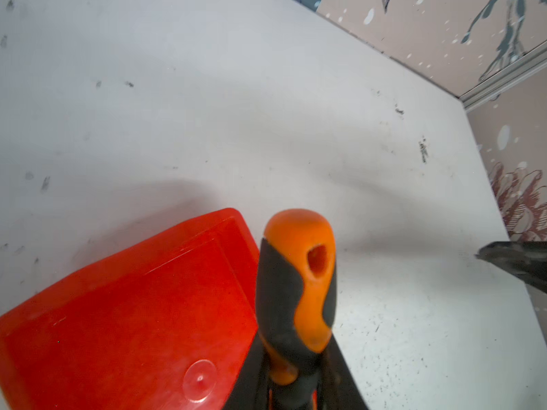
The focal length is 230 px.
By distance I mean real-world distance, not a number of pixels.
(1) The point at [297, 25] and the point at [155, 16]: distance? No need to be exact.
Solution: Approx. 0.22 m
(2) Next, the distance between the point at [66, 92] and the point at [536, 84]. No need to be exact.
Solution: Approx. 0.94 m
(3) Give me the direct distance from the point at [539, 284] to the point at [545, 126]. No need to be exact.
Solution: Approx. 0.67 m
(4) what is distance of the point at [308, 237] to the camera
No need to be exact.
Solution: Approx. 0.06 m
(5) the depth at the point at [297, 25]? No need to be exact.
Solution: Approx. 0.38 m
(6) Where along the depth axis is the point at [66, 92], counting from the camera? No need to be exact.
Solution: Approx. 0.21 m
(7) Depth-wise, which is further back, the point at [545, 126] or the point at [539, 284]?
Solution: The point at [545, 126]
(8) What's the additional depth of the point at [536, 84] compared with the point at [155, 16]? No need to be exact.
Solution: Approx. 0.27 m
